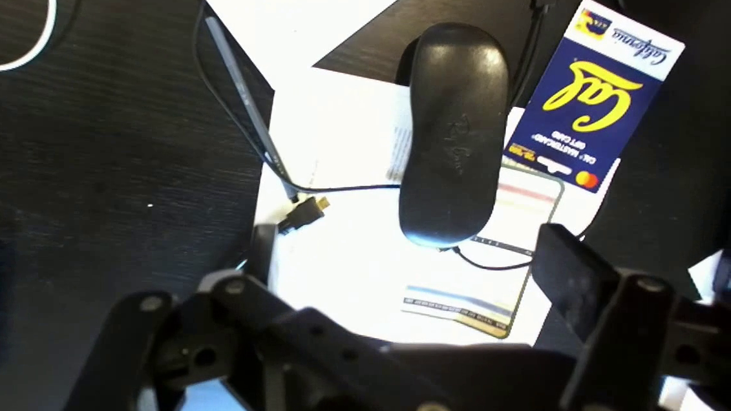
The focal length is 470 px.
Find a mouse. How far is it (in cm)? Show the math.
Position in the image: (459, 79)
Edge pixels: (445, 248), (465, 24)
Apparent size = sqrt((465 - 445)^2 + (248 - 24)^2) = 225 px
Actual size: about 16.5 cm
Distance = focal length * actual size / apparent size = 470 * 16.5 / 225 = 34.5 cm
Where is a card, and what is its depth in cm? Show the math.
Position in the image: (614, 57)
Edge pixels: (544, 73), (639, 123)
Apparent size = sqrt((639 - 544)^2 + (123 - 73)^2) = 107 px
Actual size: about 9.2 cm
Distance = focal length * actual size / apparent size = 470 * 9.2 / 107 = 40.4 cm
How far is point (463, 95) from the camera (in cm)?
33.6
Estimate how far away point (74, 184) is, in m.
0.388
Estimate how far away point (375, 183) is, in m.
0.400
